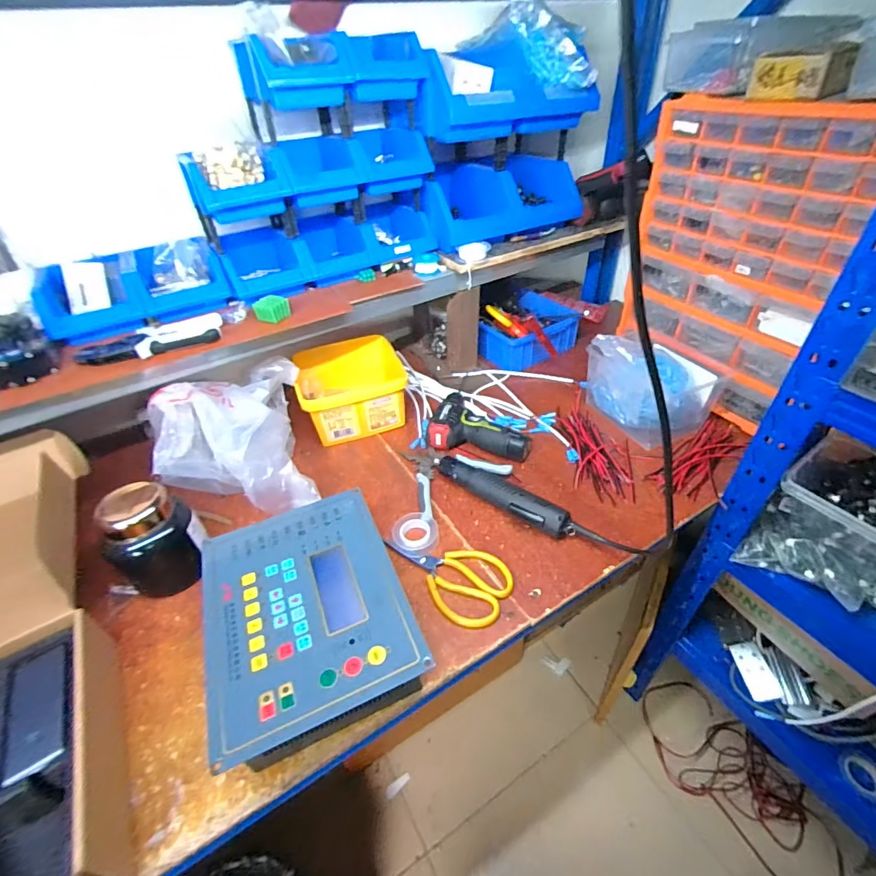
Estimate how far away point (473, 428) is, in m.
0.769
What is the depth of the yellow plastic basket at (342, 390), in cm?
83.0
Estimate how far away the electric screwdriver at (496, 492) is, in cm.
66.1
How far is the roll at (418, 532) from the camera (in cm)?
62.7
